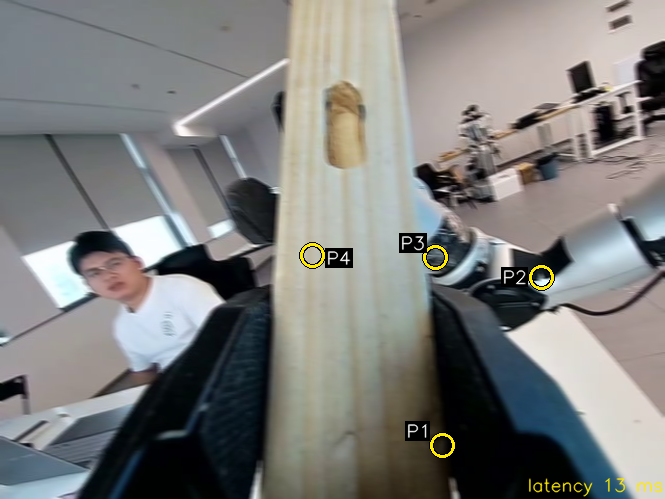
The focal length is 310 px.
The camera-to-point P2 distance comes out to 30.5 cm.
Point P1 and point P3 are 24.7 cm apart.
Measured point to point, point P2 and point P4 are 29.8 cm apart.
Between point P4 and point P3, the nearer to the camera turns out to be point P4.
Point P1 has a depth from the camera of 6.7 cm.
